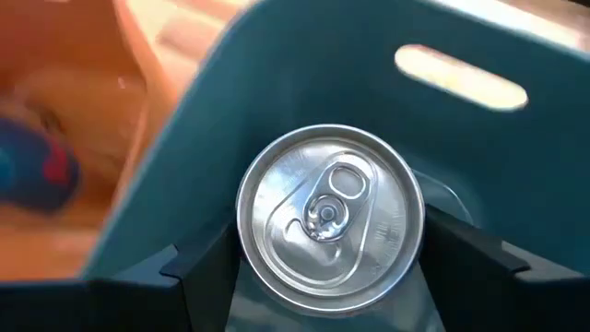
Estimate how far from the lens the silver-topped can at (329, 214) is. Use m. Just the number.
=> 0.094
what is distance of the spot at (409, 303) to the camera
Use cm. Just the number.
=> 19.8
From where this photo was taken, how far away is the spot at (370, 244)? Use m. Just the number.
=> 0.091
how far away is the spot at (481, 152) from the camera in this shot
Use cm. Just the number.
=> 17.4
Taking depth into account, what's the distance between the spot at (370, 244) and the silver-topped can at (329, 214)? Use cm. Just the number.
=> 1.5
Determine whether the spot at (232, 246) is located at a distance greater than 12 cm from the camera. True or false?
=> False
